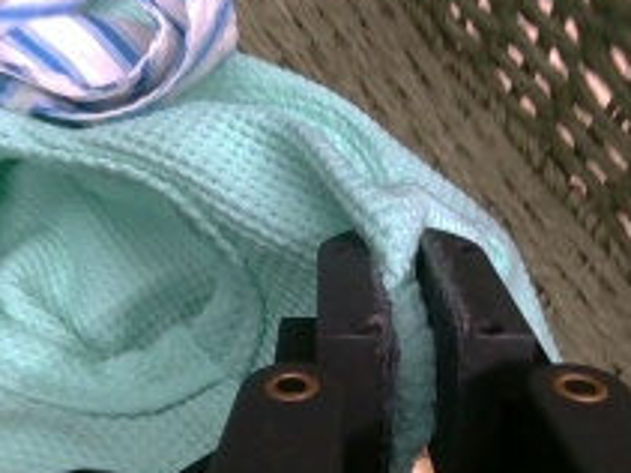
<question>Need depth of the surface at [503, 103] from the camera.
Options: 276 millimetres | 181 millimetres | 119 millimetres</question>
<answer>181 millimetres</answer>
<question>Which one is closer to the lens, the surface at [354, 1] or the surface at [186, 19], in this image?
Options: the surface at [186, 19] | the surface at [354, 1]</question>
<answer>the surface at [186, 19]</answer>
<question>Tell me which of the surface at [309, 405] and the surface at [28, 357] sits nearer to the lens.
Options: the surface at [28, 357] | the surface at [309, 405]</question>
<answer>the surface at [309, 405]</answer>
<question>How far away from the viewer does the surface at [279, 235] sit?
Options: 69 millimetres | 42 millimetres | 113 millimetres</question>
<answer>113 millimetres</answer>
